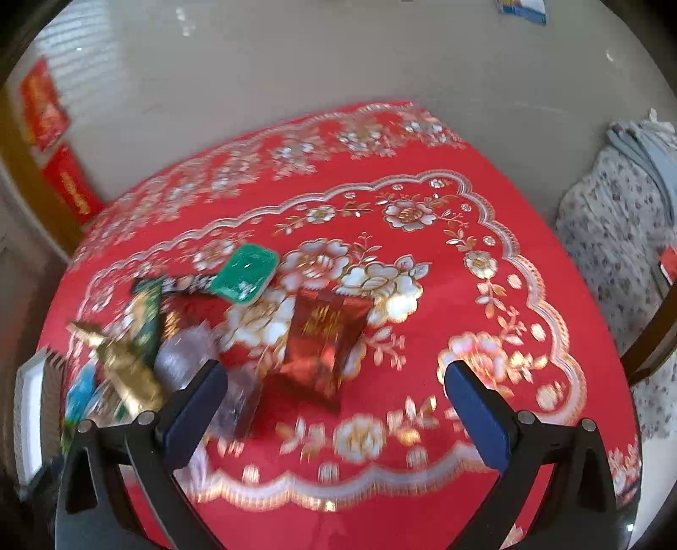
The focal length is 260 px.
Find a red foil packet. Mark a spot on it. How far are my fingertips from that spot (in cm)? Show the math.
Where the fingertips would meet: at (337, 357), depth ≈ 12.9 cm
Red foil packet: at (328, 321), depth ≈ 16.0 cm
Forward = object depth - fingertip depth = 16.0 - 12.9 = 3.1 cm
Right of the fingertips ≈ -0.6 cm
Down from the fingertips ≈ -1.4 cm
Total distance = √(forward² + right² + down²) = √(3.1² + (-0.6)² + (-1.4)²) = 3.5 cm
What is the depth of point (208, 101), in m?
0.384
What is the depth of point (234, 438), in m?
0.128
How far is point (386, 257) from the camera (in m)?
0.204
